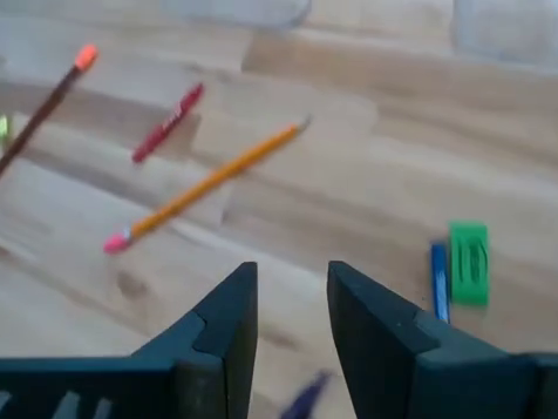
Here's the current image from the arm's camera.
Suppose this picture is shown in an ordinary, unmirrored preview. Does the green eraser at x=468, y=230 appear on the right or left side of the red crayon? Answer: Right.
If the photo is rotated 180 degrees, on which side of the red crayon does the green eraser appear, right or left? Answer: Left.
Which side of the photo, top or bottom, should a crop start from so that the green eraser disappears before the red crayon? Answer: Bottom.
